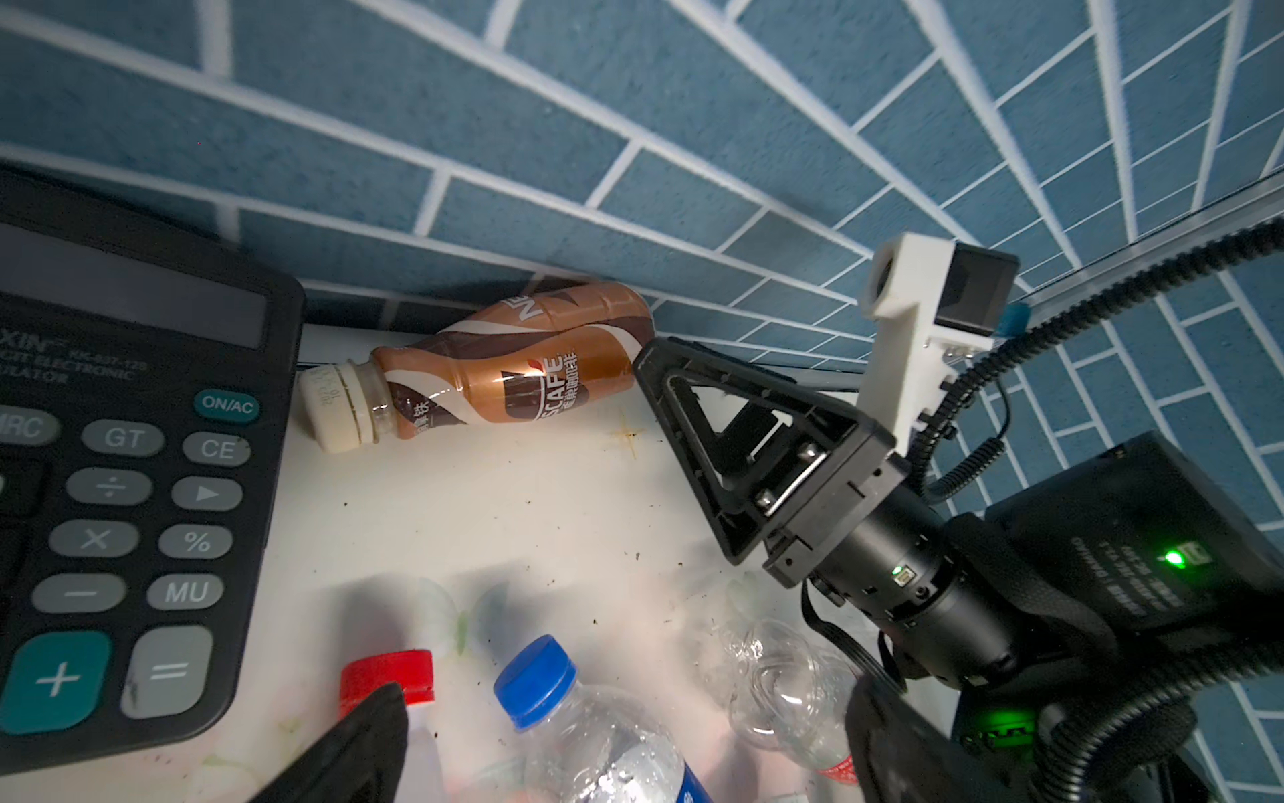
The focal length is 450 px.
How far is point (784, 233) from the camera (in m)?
0.267
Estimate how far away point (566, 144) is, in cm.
17.3
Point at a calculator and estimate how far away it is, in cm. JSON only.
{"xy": [149, 330], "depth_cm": 14.6}
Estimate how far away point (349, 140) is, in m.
0.150
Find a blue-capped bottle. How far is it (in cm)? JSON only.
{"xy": [604, 754], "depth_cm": 17.9}
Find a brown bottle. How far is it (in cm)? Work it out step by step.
Pixel: (542, 352)
Opposite edges: (314, 432), (650, 314)
Size in the image = sqrt((650 - 314)^2 + (432 - 314)^2) = 356 px
Physical size: about 16.3 cm
Distance = focal length * physical size / size in the image = 450 * 16.3 / 356 = 20.6 cm
